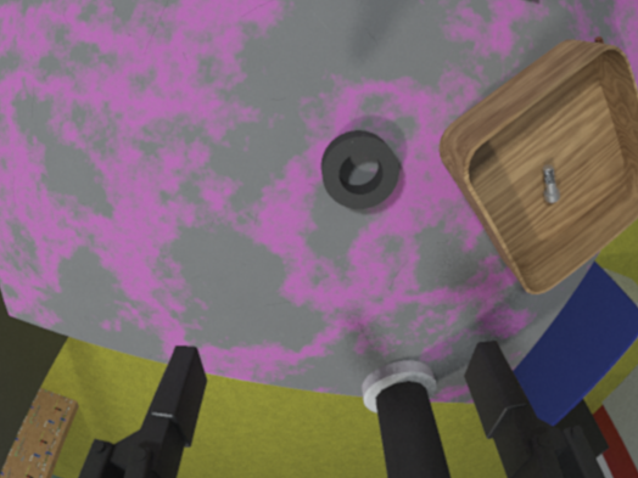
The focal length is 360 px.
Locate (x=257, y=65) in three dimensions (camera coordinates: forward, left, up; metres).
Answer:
(0.226, 0.042, 0.121)

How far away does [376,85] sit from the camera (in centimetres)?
23.7

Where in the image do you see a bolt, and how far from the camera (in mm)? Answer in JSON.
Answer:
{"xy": [549, 185], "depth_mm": 263}

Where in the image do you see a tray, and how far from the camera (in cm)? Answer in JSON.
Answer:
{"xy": [566, 139], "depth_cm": 25.3}

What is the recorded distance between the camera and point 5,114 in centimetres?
21.9

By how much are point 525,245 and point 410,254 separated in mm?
119

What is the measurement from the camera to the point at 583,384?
118.7 cm

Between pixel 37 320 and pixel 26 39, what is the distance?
324mm

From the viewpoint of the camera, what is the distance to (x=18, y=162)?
243 mm

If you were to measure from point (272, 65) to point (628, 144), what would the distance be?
320mm

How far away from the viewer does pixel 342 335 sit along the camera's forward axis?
0.358 metres

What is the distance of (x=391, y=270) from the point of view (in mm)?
319

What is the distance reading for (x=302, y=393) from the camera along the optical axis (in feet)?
5.588

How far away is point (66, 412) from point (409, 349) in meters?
2.343

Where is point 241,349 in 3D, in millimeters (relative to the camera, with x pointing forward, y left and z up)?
(365, 83, -118)

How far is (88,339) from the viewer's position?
1.168 feet
